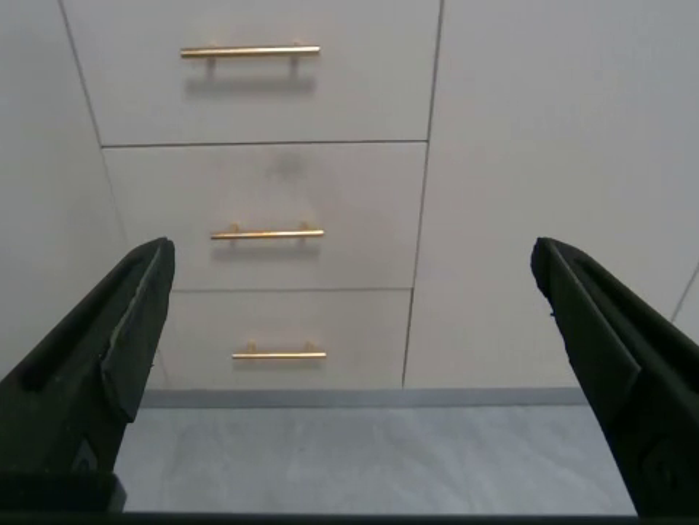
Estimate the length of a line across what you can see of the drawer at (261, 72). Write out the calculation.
True span: about 38.7 cm
Edges: (83, 72), (431, 72)
Span in pixels = 431 - 83 = 348 px
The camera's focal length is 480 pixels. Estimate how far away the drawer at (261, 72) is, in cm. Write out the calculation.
Distance = focal length * true span / span in pixels = 480 * 38.7 / 348 = 53.4 cm
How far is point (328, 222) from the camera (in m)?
0.637
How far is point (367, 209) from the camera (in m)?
0.626
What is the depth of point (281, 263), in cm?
67.1
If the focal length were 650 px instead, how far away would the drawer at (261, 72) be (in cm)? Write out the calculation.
Distance = focal length * true span / span in pixels = 650 * 38.7 / 348 = 72.3 cm
